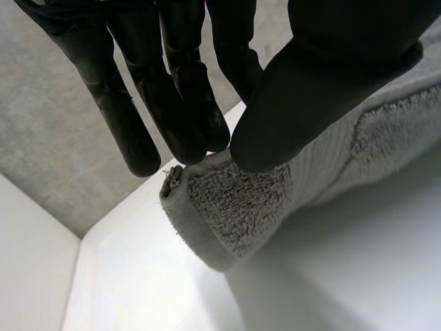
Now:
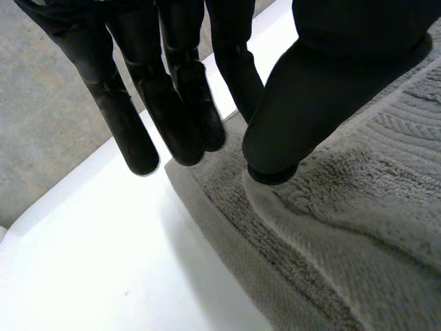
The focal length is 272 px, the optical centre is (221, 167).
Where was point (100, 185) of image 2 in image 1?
[151, 210]
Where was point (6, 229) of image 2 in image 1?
[80, 240]
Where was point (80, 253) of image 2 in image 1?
[146, 249]
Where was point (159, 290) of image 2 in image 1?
[191, 260]
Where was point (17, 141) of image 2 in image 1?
[91, 178]
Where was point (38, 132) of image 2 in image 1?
[105, 172]
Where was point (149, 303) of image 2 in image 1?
[187, 265]
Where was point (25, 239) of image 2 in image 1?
[102, 244]
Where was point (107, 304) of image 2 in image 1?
[166, 268]
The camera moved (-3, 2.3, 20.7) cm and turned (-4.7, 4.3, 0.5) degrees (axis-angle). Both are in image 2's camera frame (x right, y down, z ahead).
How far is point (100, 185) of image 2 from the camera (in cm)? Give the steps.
Match in image 1: (151, 210)
Lens distortion: small
With the camera's turn undone = (151, 210) rotated by (4.7, -4.3, -0.5) degrees = (130, 189)
Parallax in x = 130 - 100 = 30 px
Pixels from centre = 130 - 221 = -91 px
Depth = (focal length * move right - pixels from centre * move ahead) / parallax = (272 * (-3) - (-91) * 20.7) / 30 = (-816 - (-1883.7)) / 30 = 1067.7 / 30 = 35.6 cm
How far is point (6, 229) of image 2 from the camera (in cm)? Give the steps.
Match in image 1: (80, 240)
Lens distortion: small
With the camera's turn undone = (80, 240) rotated by (4.7, -4.3, -0.5) degrees = (57, 220)
Parallax in x = 57 - 6 = 51 px
Pixels from centre = 57 - 221 = -164 px
Depth = (focal length * move right - pixels from centre * move ahead) / parallax = (272 * (-3) - (-164) * 20.7) / 51 = (-816 - (-3394.8)) / 51 = 2578.8 / 51 = 50.6 cm
